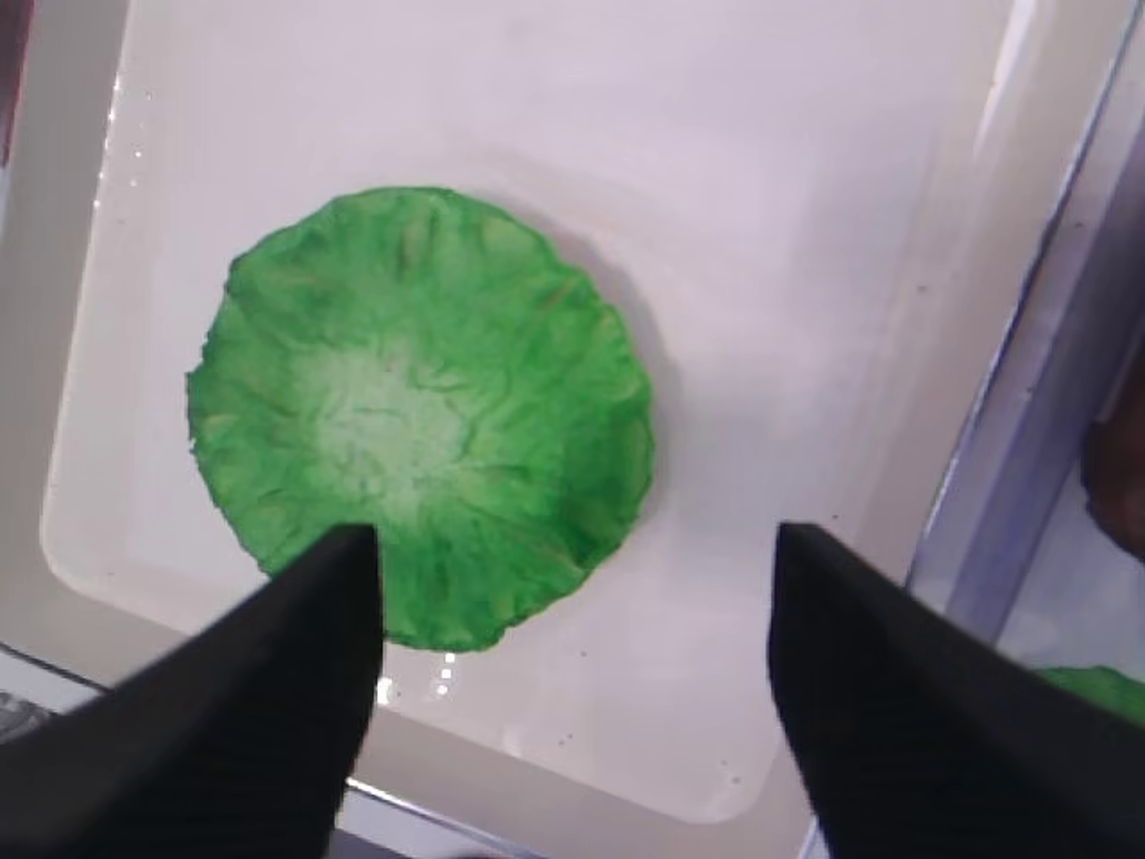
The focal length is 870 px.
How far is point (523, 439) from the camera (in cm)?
21.9
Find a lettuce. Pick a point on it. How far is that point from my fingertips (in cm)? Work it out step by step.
Where the fingertips would meet: at (574, 581), depth ≈ 12.2 cm
Lettuce: at (412, 374), depth ≈ 22.2 cm
Ahead = object depth − fingertip depth = 22.2 − 12.2 = 10.0 cm
Right of the fingertips ≈ -4.2 cm
Down from the fingertips ≈ -3.2 cm
Straight-line distance = √(ahead² + right² + down²) = √(10.0² + (-4.2)² + (-3.2)²) = 11.3 cm
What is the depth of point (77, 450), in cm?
26.9
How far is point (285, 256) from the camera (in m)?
0.222
